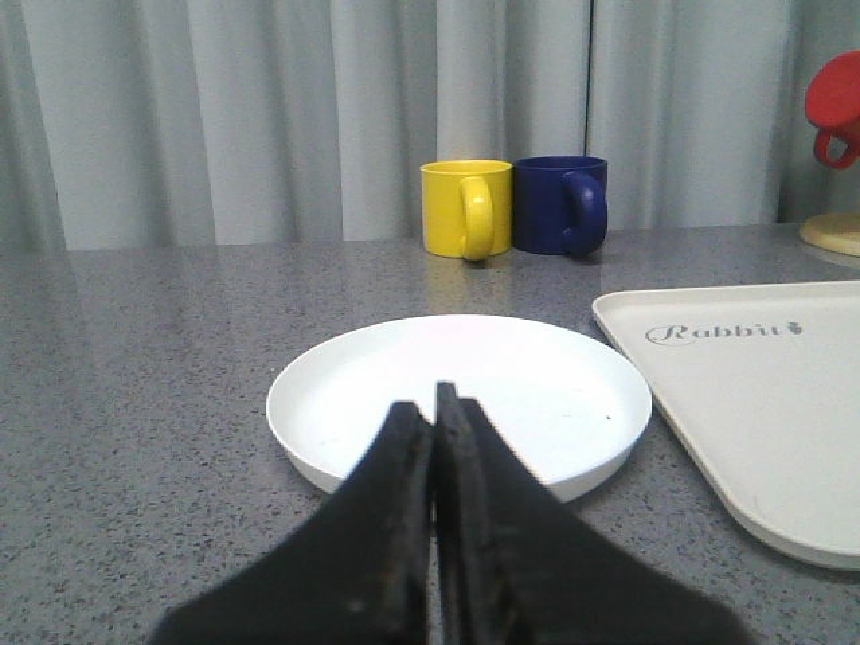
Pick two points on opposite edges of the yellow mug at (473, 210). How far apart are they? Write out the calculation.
Real size ≈ 8.5 cm
Edges: (422, 210), (511, 210)
Size in the image = 511 − 422 = 89 px
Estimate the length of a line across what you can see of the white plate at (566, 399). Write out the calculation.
Real size ≈ 17.9 cm
Edges: (268, 397), (649, 413)
Size in the image = √((649 − 268)² + (413 − 397)²) = 381 px
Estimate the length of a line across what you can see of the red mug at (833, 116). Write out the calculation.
Real size ≈ 9.1 cm
Edges: (833, 59), (833, 167)
Size in the image = 167 − 59 = 108 px
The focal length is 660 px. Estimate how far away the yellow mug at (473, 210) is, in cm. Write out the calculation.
Depth = focal length × real size / size in the image = 660 × 8.5 / 89 = 63.0 cm
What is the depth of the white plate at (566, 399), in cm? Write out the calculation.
Depth = focal length × real size / size in the image = 660 × 17.9 / 381 = 31.0 cm
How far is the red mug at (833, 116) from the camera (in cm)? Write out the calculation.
Depth = focal length × real size / size in the image = 660 × 9.1 / 108 = 55.6 cm
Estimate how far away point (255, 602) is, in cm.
6.0
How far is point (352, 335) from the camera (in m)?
0.398
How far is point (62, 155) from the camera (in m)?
0.675
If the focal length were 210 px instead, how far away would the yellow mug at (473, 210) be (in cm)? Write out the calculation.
Depth = focal length × real size / size in the image = 210 × 8.5 / 89 = 20.1 cm
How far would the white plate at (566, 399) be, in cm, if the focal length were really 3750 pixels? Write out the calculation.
Depth = focal length × real size / size in the image = 3750 × 17.9 / 381 = 176.2 cm
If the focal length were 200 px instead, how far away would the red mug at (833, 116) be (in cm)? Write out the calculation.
Depth = focal length × real size / size in the image = 200 × 9.1 / 108 = 16.9 cm
